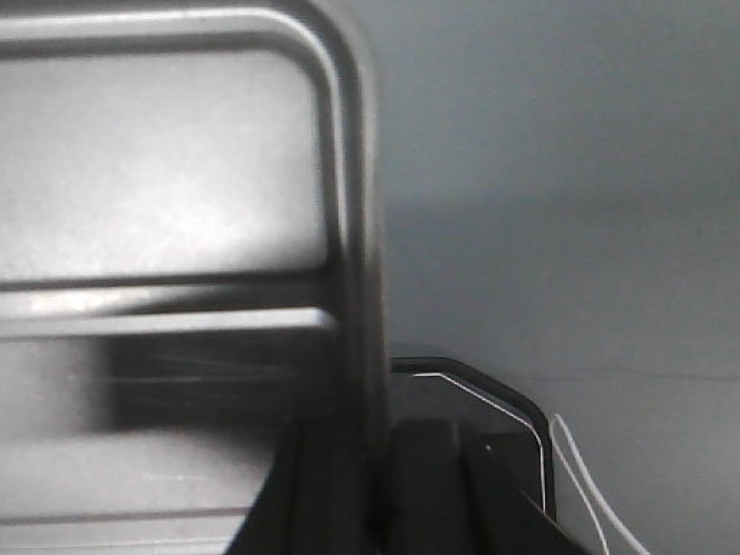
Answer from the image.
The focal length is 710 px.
Prompt: How far does the camera sit from point column 307, row 56? Reply in plain English.
Response: Measured from the camera, point column 307, row 56 is 12.4 centimeters away.

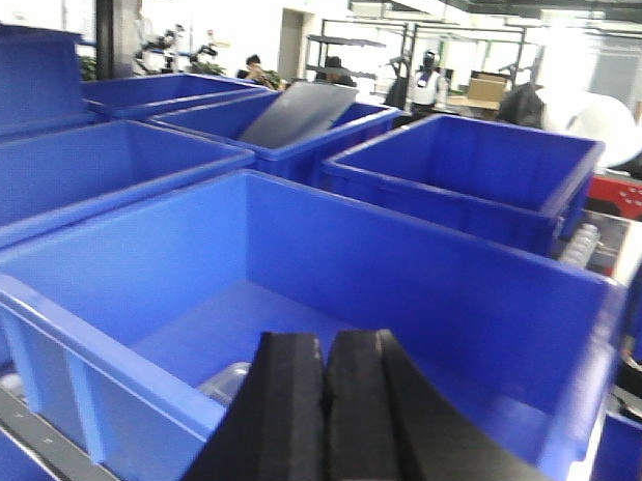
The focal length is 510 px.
Prompt: How far does the camera sit from point column 139, row 156? Reply in plain English.
Response: Measured from the camera, point column 139, row 156 is 93.3 centimeters away.

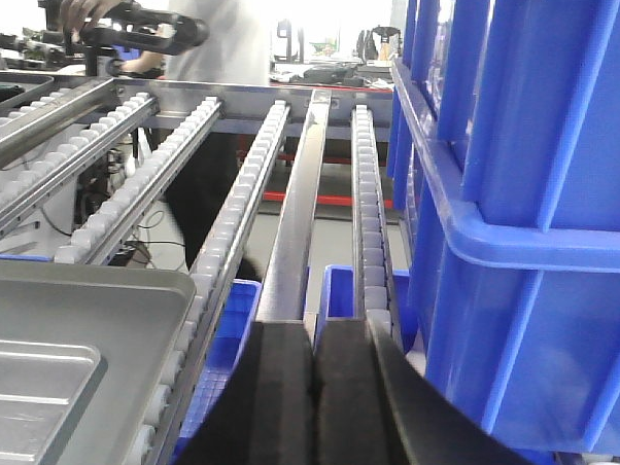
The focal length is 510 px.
Prompt: How far does the camera sit from point column 231, row 198? Reply in plain English.
Response: Measured from the camera, point column 231, row 198 is 74.5 centimeters away.

